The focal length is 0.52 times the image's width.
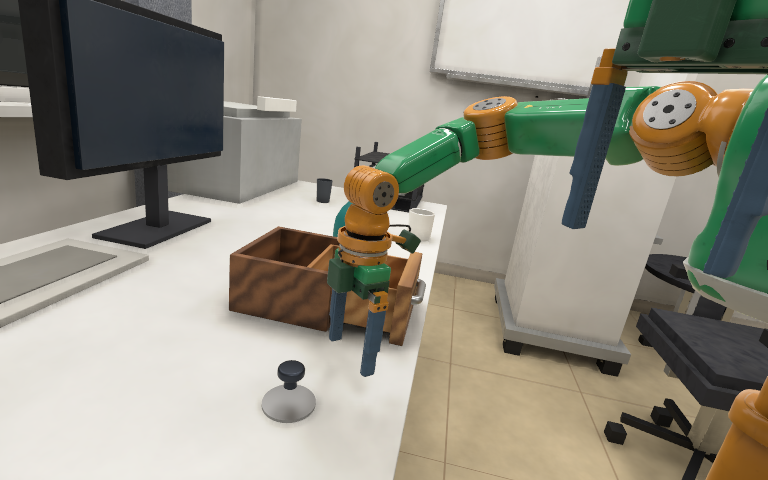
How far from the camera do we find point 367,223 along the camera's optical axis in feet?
1.62

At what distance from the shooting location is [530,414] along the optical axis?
169.9 cm

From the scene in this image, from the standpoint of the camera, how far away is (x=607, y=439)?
5.289 feet

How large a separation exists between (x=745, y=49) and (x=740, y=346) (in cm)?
160.2

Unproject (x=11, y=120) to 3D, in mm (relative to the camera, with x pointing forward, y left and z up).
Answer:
(1408, 1272, 408)

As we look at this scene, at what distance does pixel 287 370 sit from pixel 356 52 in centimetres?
264.3

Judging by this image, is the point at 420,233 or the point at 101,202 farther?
the point at 101,202

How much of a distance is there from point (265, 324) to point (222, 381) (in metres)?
0.16

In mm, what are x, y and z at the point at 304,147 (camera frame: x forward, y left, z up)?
(2991, 577, 671)

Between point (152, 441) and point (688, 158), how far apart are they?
626 mm

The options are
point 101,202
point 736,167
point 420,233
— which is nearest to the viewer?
point 736,167

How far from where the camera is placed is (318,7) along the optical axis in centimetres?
270.8

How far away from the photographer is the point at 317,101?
9.453 ft

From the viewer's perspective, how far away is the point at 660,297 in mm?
2825

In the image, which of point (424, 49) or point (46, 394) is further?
point (424, 49)

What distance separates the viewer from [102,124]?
0.81 meters

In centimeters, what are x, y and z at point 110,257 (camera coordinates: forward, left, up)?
(83.5, 55.3, -3.5)

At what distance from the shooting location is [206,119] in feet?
3.70

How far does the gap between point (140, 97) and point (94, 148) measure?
0.530 ft

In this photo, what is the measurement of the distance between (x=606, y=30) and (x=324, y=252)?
2474 mm

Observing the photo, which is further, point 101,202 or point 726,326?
point 101,202

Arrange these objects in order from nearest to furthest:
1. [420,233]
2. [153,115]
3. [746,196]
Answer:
1. [746,196]
2. [153,115]
3. [420,233]

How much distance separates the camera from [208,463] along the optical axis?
1.423ft
